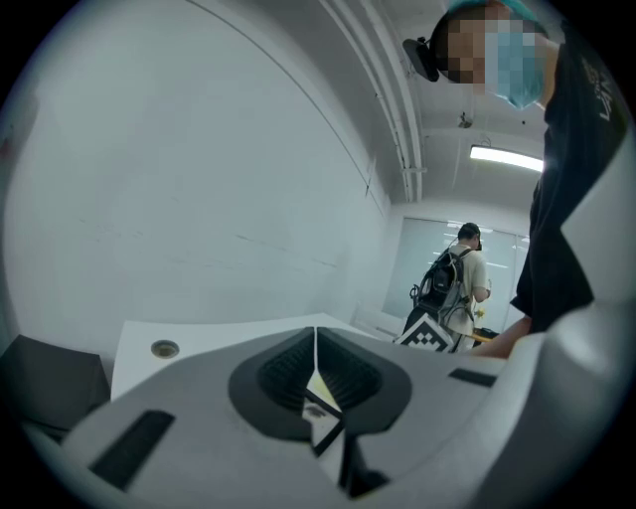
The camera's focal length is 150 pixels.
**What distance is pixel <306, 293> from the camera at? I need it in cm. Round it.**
roughly 108 centimeters

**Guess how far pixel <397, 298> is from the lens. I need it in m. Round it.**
roughly 2.24 meters

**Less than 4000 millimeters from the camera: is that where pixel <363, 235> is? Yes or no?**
yes

